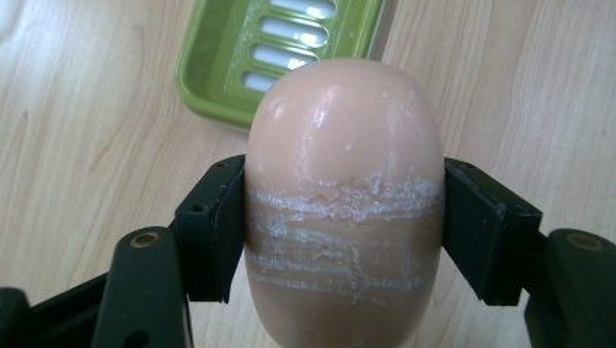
At which pixel can you see the soap dish, and how far away, in inches?
Answer:
(240,65), 7.5 inches
Point (204,241) — depth? Tell me briefly.
Answer:
2.7 inches.
